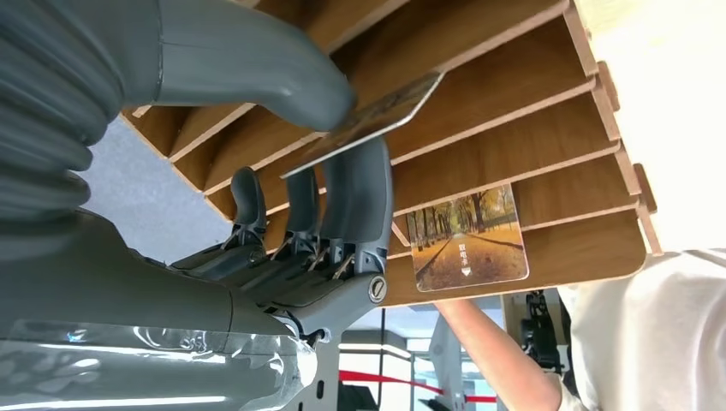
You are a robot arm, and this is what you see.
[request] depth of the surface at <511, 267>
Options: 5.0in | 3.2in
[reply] 5.0in
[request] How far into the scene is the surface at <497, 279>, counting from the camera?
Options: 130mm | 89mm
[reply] 130mm
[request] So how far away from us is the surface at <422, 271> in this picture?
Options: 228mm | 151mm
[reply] 151mm
